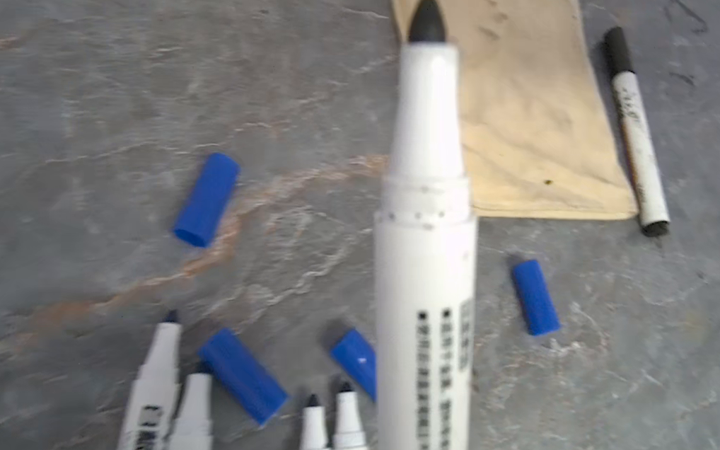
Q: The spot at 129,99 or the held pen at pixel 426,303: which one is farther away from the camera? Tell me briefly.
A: It would be the spot at 129,99.
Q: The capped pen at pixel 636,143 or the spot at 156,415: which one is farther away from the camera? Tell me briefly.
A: It would be the capped pen at pixel 636,143.
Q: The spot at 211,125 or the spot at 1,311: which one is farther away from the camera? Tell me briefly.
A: It would be the spot at 211,125.
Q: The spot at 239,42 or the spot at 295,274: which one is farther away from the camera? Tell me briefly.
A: It would be the spot at 239,42.
